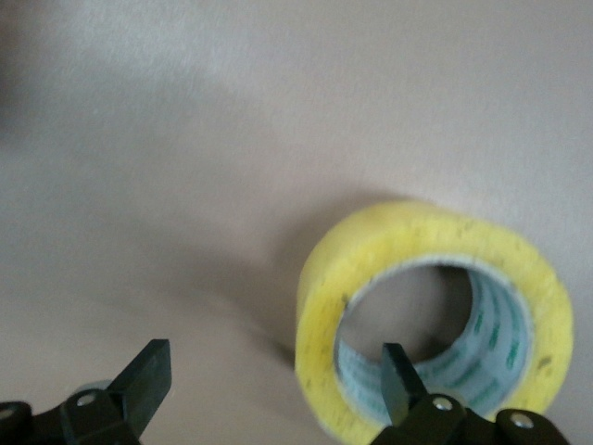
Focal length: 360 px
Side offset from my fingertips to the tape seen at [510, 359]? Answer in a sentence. Centering the tool tip on the tape seen at [510, 359] calls for a sideways translation of 0.103 meters to the right.
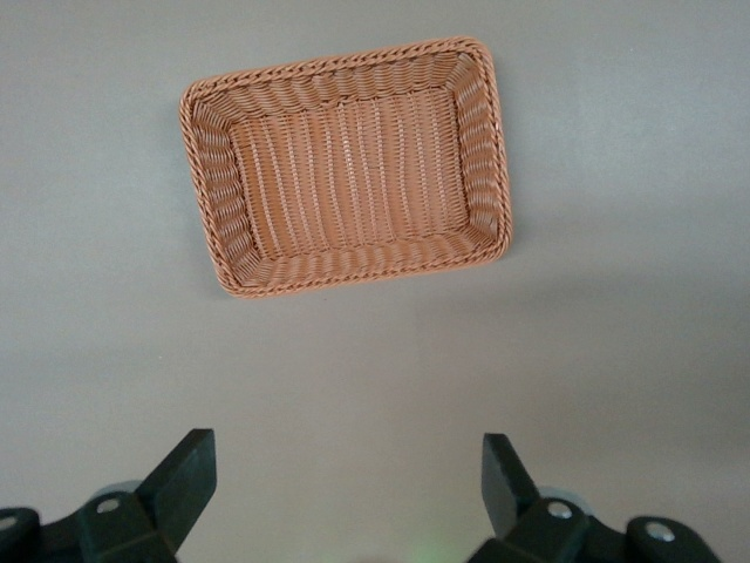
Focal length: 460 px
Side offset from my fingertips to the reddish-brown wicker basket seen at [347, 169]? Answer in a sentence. Centering the tool tip on the reddish-brown wicker basket seen at [347, 169] calls for a sideways translation of 0.029 meters to the left.
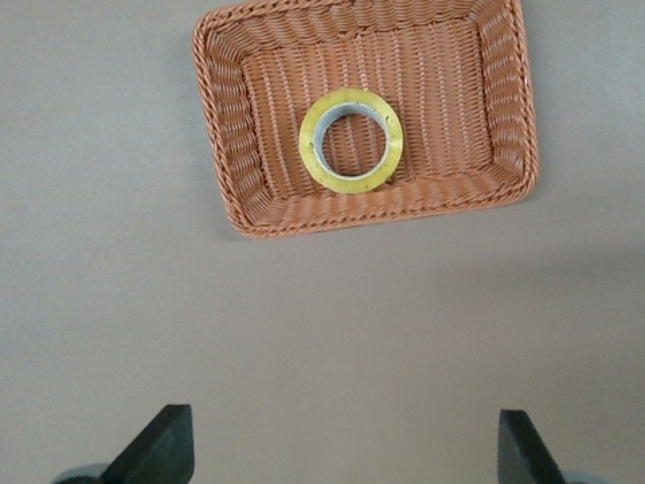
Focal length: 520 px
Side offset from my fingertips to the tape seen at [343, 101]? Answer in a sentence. Centering the tool tip on the tape seen at [343, 101] calls for a sideways translation of 0.029 meters to the left.
